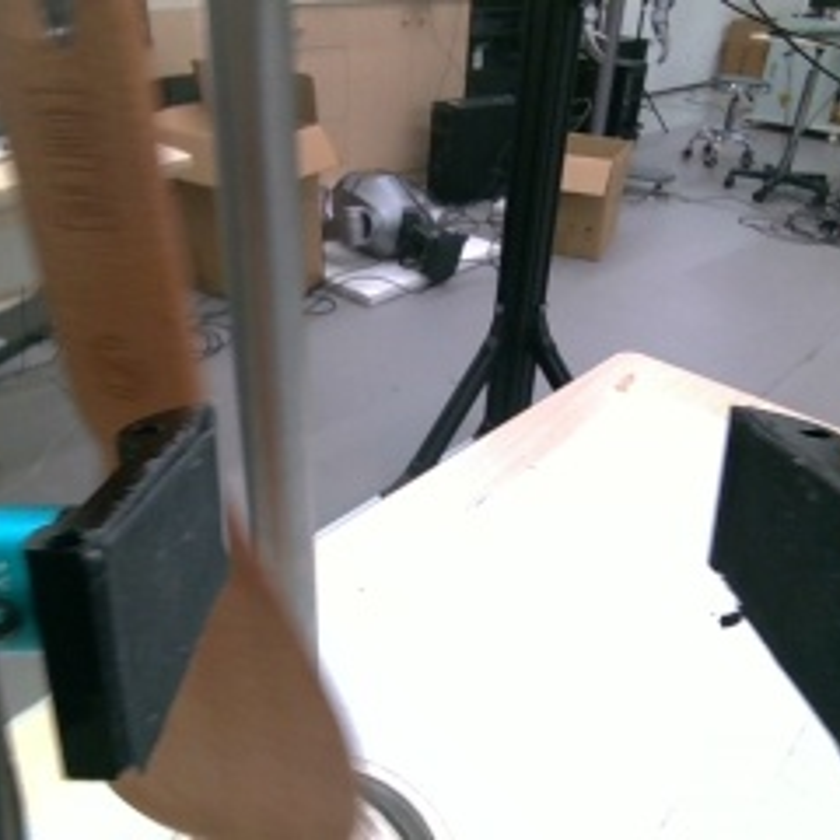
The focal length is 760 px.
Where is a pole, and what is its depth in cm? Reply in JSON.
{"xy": [257, 264], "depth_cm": 18.4}
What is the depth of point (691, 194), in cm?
363.8
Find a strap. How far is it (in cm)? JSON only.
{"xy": [75, 225], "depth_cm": 11.3}
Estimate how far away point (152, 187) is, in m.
0.116
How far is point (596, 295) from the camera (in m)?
2.586
